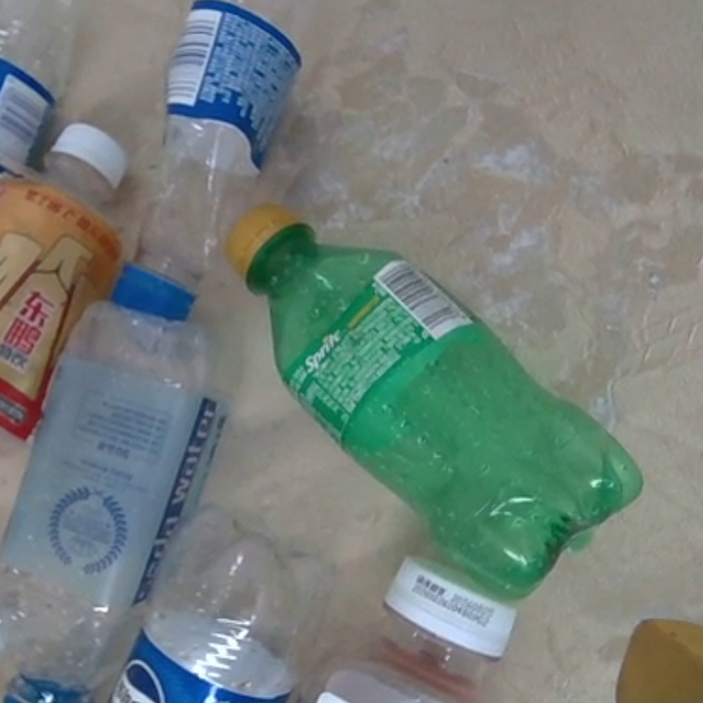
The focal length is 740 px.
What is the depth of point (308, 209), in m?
0.30
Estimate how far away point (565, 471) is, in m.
0.21
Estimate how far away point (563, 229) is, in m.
0.27
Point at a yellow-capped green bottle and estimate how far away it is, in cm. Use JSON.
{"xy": [458, 420], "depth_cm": 21.5}
